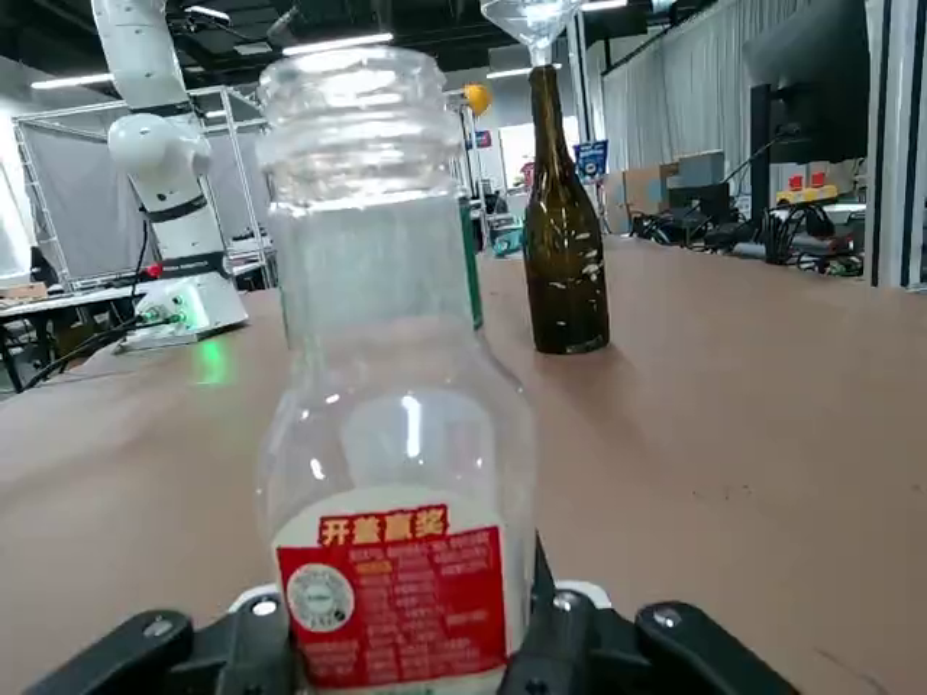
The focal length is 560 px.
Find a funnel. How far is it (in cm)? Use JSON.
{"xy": [533, 22], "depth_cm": 56.3}
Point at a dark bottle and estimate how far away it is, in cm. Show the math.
Pixel: (562, 246)
Endpoints: (549, 65), (571, 354)
Span in pixels = √((571 − 549)² + (354 − 65)²) = 290 px
True span ≈ 29.4 cm
Depth = focal length × true span ÷ span in pixels = 560 × 29.4 ÷ 290 = 56.8 cm
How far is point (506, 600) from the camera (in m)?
0.101
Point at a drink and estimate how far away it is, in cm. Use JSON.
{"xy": [393, 433], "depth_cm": 10.0}
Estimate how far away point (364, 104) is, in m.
0.102
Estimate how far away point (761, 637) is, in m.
0.217
